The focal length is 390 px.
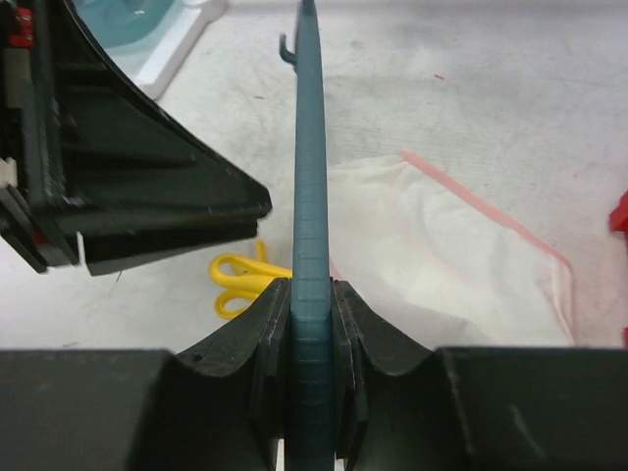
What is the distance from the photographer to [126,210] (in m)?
0.136

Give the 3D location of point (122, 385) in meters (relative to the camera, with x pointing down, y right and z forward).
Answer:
(0.013, -0.016, 0.032)

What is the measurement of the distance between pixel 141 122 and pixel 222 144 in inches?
10.47

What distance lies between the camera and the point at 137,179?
0.147 m

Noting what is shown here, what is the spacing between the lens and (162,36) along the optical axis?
50.7 centimetres

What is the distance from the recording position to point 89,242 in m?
0.164

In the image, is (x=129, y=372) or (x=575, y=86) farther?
(x=575, y=86)

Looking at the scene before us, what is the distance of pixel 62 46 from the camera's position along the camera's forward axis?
14.6cm

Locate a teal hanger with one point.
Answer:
(311, 147)

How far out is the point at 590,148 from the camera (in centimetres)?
32.7

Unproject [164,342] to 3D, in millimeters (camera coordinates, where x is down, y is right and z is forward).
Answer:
(91, -124, 322)

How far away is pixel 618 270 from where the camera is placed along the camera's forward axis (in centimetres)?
27.7

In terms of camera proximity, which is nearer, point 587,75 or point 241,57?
point 587,75

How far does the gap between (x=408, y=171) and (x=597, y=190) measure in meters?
0.150

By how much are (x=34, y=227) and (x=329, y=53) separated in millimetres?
396

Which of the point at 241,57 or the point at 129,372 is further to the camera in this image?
the point at 241,57

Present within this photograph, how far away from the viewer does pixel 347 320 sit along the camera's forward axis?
9.7 cm

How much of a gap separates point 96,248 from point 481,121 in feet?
1.114
